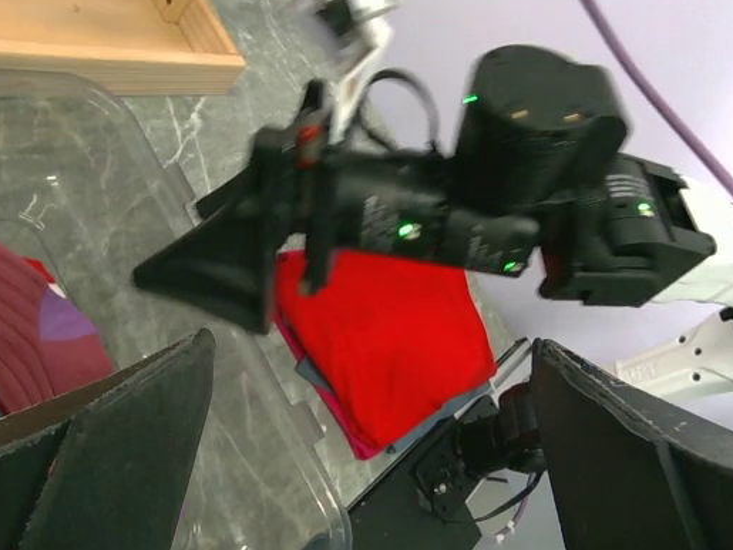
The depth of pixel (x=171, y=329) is 49.1 centimeters.
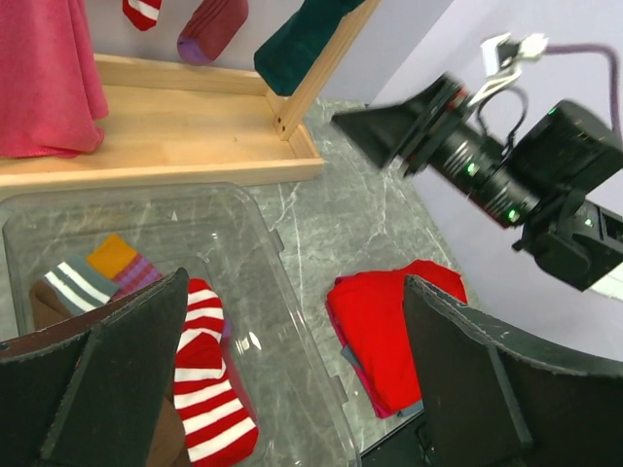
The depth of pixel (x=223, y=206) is 61.6 centimeters.
